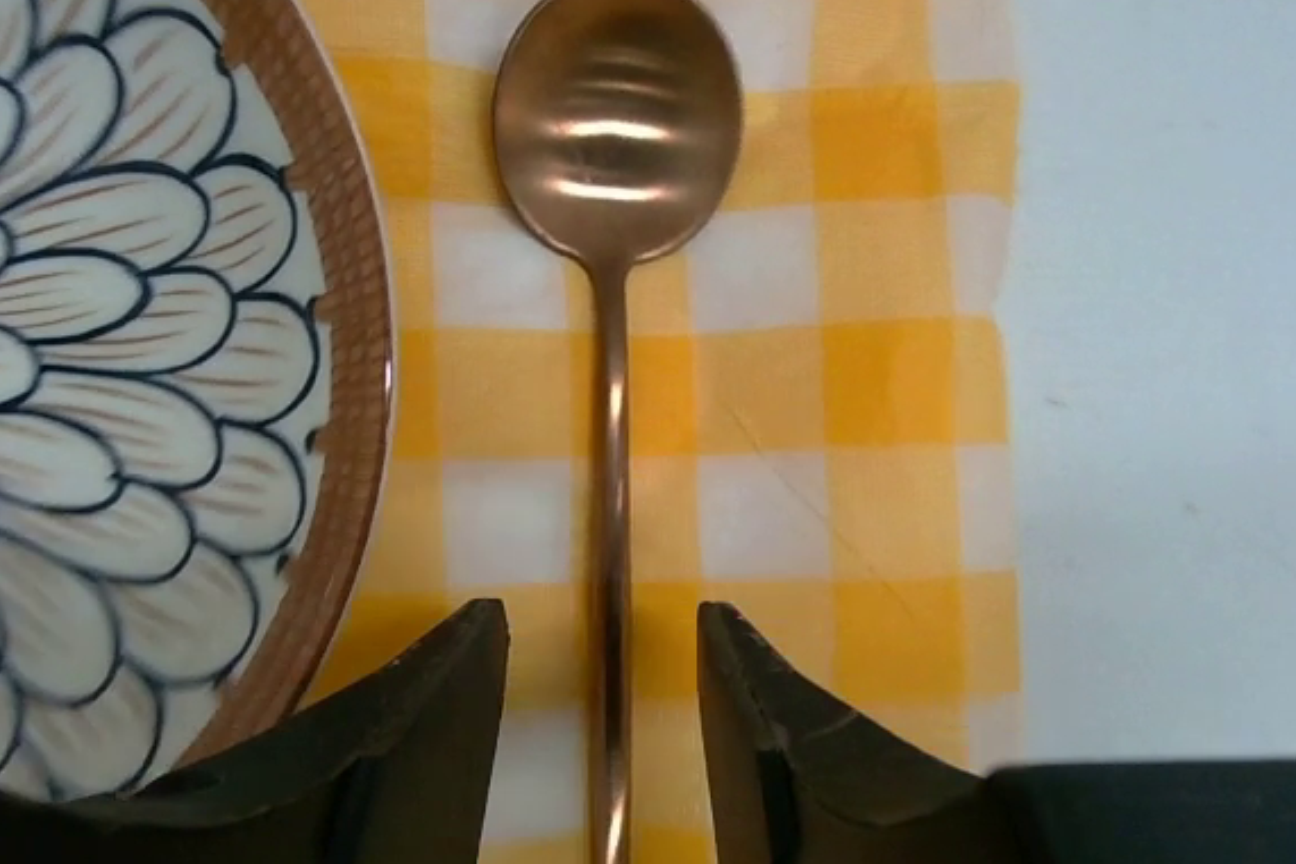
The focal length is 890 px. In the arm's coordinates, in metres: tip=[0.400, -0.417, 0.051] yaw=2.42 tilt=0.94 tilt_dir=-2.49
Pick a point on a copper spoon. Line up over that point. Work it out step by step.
Copper spoon: at (620, 100)
Spot straight below the gripper: (582, 608)
Error right in the picture ≈ 0.003 m
Error up in the picture ≈ 0.093 m
Picture right, in the arm's axes = (cos(yaw), sin(yaw)) = (cos(2.42), sin(2.42)) = (-0.751, 0.661)
Picture up, in the arm's axes = (-sin(yaw), cos(yaw)) = (-0.661, -0.751)
Move = error right × picture right + error up × picture up = 0.003 × (-0.751, 0.661) + 0.093 × (-0.661, -0.751) = (-0.064, -0.068) m
Target = tip + move = (0.400, -0.417) + (-0.064, -0.068) = (0.336, -0.485) m
Distance to move = √((-0.064)² + (-0.068)²) = 0.093 m
Lined up before the move (within 0.02 m)? 0.093 ≥ 0.02, so no
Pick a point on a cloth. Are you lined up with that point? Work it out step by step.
Cloth: at (820, 466)
Spot straight below the gripper: (582, 608)
Error right in the picture ≈ 0.046 m
Error up in the picture ≈ 0.028 m
Picture right, in the arm's axes = (cos(yaw), sin(yaw)) = (cos(2.42), sin(2.42)) = (-0.751, 0.661)
Picture up, in the arm's axes = (-sin(yaw), cos(yaw)) = (-0.661, -0.751)
Move = error right × picture right + error up × picture up = 0.046 × (-0.751, 0.661) + 0.028 × (-0.661, -0.751) = (-0.053, 0.009) m
Target = tip + move = (0.400, -0.417) + (-0.053, 0.009) = (0.347, -0.408) m
Distance to move = √((-0.053)² + 0.009²) = 0.054 m
Lined up (within 0.02 m)? 0.054 ≥ 0.02, so no
